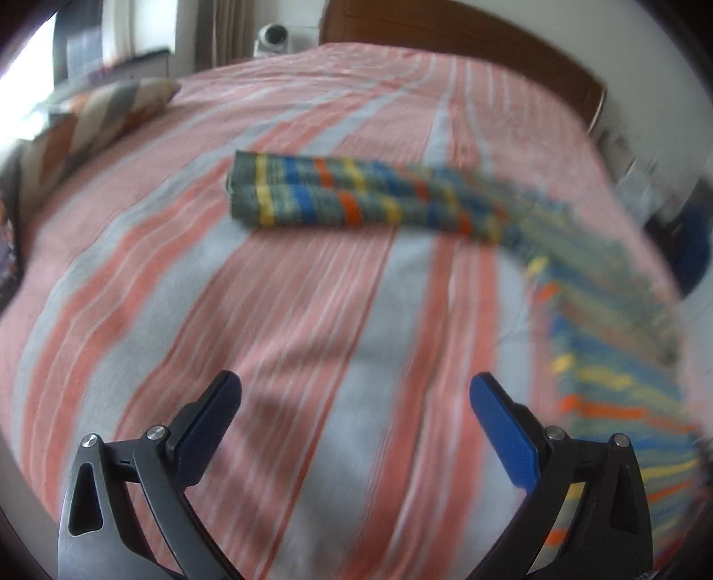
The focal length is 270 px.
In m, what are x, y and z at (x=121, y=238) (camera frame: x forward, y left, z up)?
(0.131, 0.152, 0.038)

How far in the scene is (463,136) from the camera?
1.151 feet

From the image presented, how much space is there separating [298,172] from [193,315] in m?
0.134

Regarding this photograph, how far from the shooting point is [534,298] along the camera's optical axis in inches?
6.46

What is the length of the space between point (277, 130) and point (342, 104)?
0.153 meters

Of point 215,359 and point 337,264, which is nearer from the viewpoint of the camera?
point 215,359

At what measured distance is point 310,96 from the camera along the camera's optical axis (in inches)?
13.68

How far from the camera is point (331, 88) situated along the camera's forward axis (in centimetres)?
41.4

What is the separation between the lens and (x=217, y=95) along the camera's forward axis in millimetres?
328

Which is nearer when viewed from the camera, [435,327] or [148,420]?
[148,420]

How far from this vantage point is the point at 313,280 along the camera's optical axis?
0.471ft

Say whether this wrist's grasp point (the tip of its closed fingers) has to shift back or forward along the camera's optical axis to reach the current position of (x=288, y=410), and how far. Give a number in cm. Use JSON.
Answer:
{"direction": "back", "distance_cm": 2.6}

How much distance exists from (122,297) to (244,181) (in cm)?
11.0

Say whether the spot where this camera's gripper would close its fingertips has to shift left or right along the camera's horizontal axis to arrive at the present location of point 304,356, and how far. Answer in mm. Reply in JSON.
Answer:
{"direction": "left", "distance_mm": 21}

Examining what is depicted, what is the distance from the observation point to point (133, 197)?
0.509 feet

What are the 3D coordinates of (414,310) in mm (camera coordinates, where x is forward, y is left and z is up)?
(143, -32, -8)

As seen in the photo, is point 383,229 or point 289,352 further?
point 383,229

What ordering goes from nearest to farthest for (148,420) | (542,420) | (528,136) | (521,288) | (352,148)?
(148,420) → (542,420) → (521,288) → (352,148) → (528,136)

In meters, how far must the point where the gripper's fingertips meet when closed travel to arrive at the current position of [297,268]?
0.060

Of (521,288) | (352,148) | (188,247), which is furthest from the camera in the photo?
(352,148)

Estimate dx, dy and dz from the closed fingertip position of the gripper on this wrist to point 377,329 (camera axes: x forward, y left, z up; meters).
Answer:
(0.002, -0.012, 0.019)

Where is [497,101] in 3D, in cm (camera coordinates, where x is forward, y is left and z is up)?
(87.0, -63.9, 86.3)

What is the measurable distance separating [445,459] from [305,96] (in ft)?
1.545

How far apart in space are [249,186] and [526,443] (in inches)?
7.70

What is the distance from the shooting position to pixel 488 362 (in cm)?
13.1

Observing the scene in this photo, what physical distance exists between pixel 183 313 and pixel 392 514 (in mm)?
130

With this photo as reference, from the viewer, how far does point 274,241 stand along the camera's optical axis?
0.508 ft
